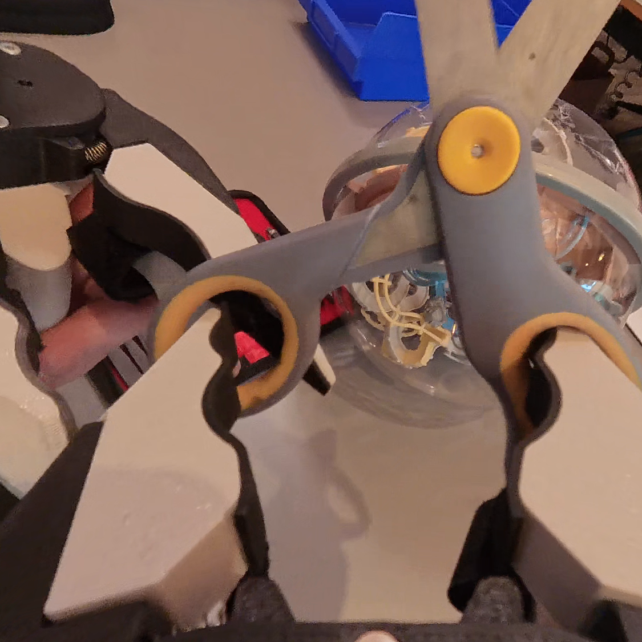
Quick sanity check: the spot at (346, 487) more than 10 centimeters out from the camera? yes
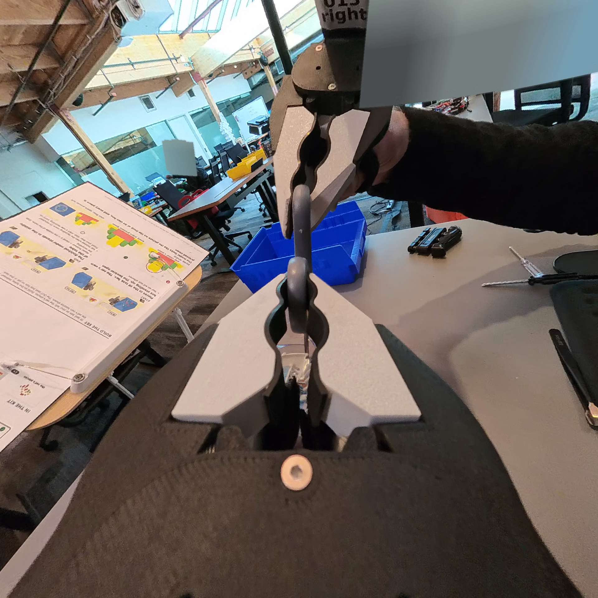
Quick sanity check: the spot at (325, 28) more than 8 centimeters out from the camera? yes
